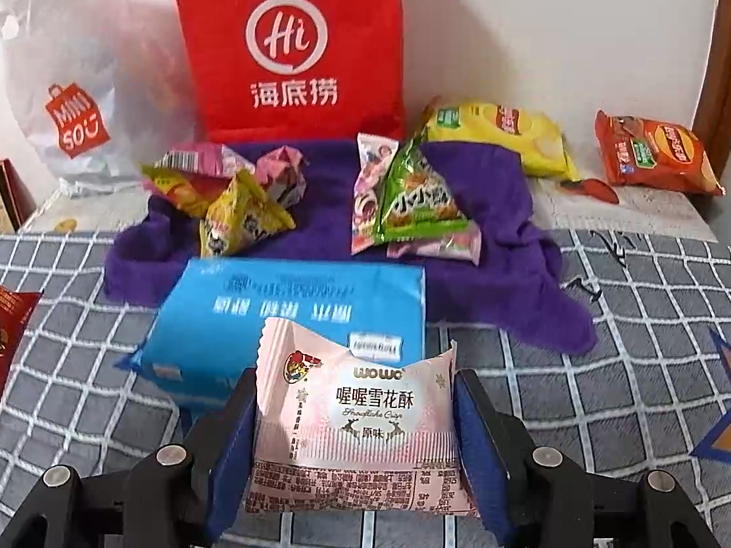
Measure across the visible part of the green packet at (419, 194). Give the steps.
True span ≈ 5.8 cm
Edges: (378, 219), (443, 180)
Span in the image = sqrt((443 - 378)^2 + (219 - 180)^2) = 76 px
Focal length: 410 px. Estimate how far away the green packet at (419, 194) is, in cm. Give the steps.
Distance from the camera = focal length * true span / span in the image = 410 * 5.8 / 76 = 31.3 cm
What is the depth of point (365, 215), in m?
0.33
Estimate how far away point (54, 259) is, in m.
0.34
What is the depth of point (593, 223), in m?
0.36
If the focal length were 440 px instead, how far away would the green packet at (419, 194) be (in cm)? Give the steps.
Distance from the camera = focal length * true span / span in the image = 440 * 5.8 / 76 = 33.6 cm
